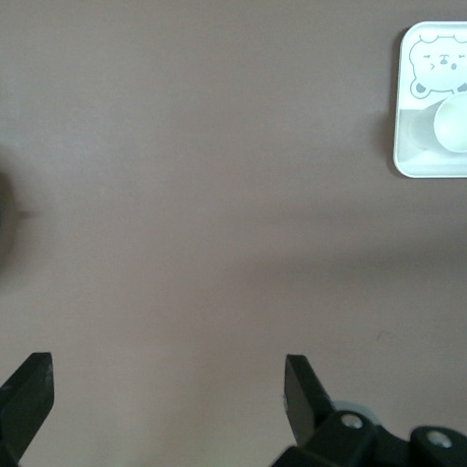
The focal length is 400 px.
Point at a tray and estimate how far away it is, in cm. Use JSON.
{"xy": [449, 59], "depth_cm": 57.4}
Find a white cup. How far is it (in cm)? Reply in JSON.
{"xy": [458, 123], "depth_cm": 55.3}
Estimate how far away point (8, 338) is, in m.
0.63
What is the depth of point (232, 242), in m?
0.61
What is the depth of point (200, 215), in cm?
60.7
